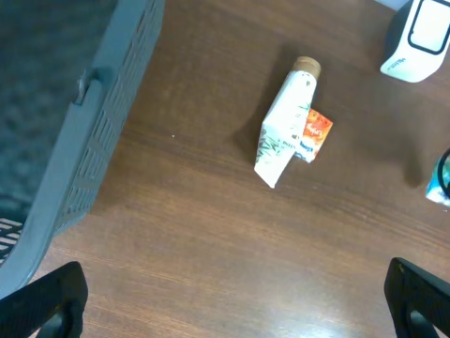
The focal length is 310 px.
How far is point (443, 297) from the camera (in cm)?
7.1
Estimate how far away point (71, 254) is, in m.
0.43
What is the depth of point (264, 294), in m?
0.48
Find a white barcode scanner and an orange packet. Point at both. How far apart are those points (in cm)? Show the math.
White barcode scanner: at (421, 24), depth ~ 51.3 cm
Orange packet: at (317, 128), depth ~ 50.1 cm
Difference across the image ~ 25.5 cm
Depth difference = 51.3 - 50.1 = 1.2 cm
Straight-line distance = sqrt(difference across the image**2 + depth difference**2) = sqrt(25.5**2 + 1.2**2) = 25.5 cm
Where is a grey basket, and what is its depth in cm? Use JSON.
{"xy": [25, 144], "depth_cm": 42.7}
